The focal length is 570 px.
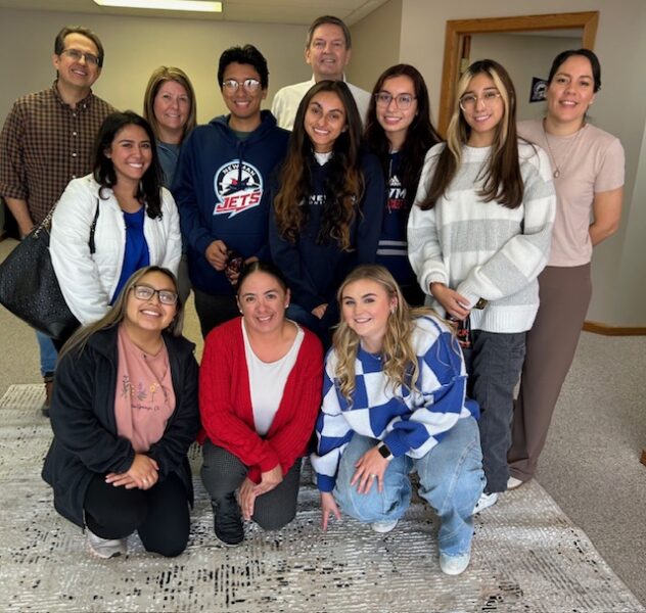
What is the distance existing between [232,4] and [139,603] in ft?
17.9

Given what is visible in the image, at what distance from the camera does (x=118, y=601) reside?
5.30 feet

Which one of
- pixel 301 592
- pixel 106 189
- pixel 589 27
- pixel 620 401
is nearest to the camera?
pixel 301 592

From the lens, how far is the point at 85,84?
2.49 metres

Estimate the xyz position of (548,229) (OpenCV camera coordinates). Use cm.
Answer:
(71, -24, 182)

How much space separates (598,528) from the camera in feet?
6.77

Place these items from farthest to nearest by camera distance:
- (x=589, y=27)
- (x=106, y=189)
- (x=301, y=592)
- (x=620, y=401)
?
(x=589, y=27) > (x=620, y=401) > (x=106, y=189) > (x=301, y=592)

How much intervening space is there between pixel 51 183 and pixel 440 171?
1.71 m

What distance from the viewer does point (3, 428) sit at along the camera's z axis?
251cm

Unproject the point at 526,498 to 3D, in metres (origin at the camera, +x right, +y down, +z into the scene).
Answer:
(0.77, 0.72, 2.16)

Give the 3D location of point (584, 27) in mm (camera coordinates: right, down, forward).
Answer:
(1685, -1804, 3705)

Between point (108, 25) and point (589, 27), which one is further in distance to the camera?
point (108, 25)

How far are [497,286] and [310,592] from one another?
108 cm

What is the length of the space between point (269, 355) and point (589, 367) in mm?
2416

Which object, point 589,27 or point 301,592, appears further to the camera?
point 589,27

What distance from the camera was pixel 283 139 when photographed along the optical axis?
2.22m

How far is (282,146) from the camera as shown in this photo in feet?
7.25

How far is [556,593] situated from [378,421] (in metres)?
0.72

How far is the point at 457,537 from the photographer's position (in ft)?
5.77

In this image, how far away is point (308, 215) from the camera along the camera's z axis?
2.01m

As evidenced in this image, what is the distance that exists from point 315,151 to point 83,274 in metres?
0.91

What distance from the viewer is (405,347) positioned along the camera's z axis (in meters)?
1.74
